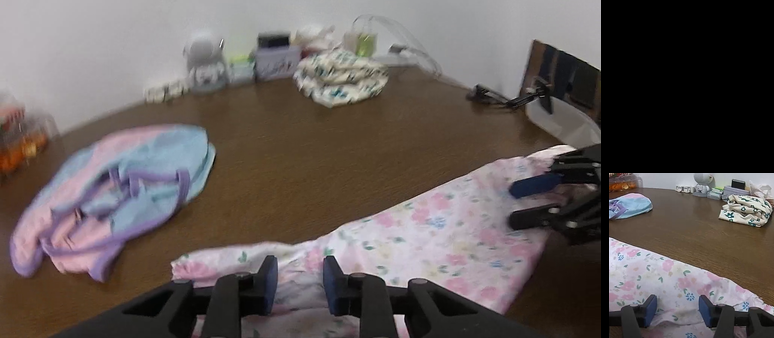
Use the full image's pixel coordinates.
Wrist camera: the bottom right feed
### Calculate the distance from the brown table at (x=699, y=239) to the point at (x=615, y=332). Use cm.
roughly 22.3 cm

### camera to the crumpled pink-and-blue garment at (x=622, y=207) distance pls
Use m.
roughly 0.401 m

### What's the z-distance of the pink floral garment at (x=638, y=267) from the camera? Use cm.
roughly 18.2 cm

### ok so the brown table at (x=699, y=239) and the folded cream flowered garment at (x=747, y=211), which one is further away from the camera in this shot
the folded cream flowered garment

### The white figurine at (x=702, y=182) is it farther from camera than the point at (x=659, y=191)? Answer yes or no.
no

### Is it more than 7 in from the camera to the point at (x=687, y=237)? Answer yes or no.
yes

